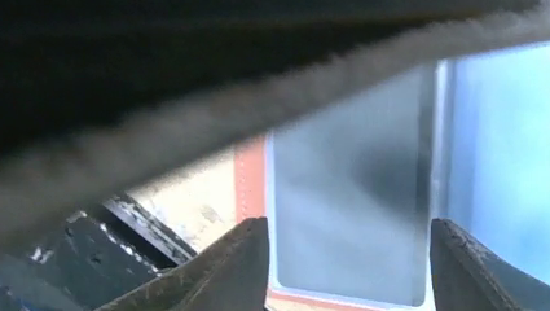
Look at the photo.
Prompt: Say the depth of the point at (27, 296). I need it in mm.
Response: It's roughly 274mm from the lens.

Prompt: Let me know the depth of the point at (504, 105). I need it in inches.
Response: Approximately 6.2in.

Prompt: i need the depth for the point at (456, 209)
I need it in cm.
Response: Roughly 17.1cm from the viewpoint.

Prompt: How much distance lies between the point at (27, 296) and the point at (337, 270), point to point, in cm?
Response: Estimated: 15.5cm.

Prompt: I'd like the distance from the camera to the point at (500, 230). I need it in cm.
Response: Maybe 16.6cm.

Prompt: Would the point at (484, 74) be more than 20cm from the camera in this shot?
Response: No.

